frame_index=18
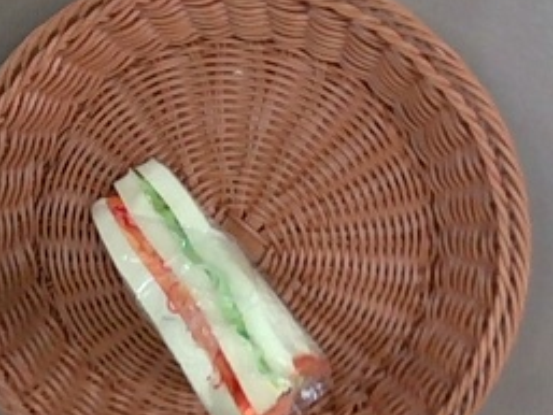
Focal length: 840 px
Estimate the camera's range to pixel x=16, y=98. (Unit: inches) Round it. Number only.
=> 16
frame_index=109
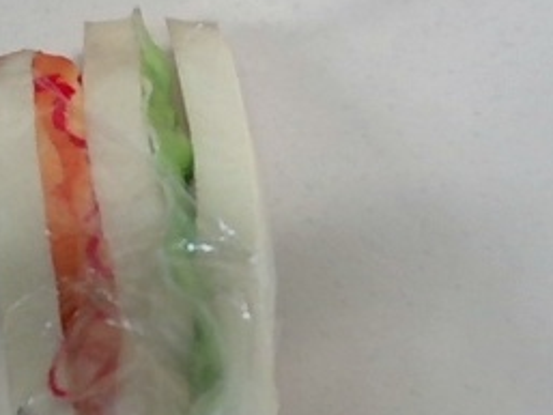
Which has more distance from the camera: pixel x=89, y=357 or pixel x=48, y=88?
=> pixel x=48, y=88
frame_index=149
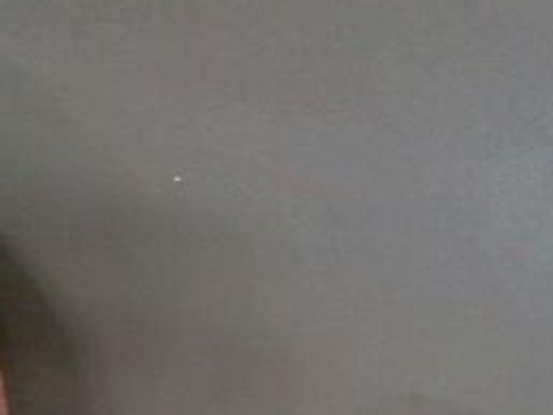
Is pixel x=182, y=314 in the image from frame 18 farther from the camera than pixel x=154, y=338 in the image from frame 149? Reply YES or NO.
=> NO.
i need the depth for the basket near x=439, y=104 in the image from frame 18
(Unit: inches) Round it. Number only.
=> 16
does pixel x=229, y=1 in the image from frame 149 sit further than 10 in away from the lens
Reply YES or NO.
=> YES.
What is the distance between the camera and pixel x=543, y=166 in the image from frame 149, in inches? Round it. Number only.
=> 17
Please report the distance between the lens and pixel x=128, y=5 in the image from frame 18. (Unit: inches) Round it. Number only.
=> 15
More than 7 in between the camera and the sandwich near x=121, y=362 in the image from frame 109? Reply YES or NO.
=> NO.
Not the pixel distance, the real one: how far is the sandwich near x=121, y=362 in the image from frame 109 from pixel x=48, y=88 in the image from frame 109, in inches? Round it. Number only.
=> 2
